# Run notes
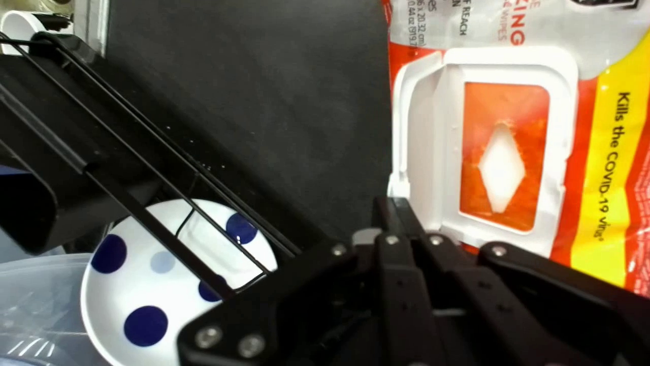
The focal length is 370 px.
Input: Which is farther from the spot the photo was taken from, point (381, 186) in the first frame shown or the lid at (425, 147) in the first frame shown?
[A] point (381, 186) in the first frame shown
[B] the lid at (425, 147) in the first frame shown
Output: A
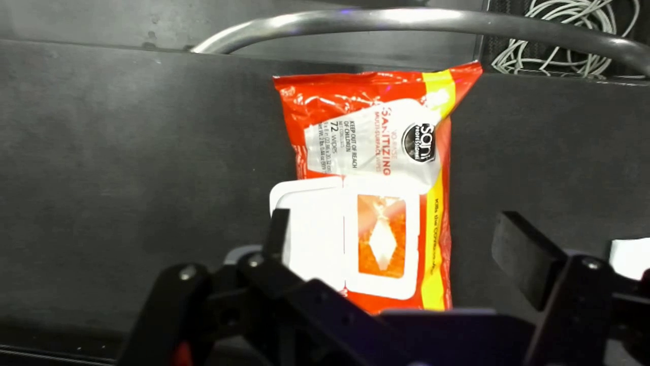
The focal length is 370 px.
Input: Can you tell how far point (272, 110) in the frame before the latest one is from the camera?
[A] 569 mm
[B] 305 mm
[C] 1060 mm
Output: B
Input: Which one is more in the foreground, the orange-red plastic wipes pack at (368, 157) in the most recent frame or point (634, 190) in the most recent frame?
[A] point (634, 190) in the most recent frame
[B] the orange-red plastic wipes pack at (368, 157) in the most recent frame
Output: B
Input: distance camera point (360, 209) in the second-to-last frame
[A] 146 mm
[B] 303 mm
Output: B
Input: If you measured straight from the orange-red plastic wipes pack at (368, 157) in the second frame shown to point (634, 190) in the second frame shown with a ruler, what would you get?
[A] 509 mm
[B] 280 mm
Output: B
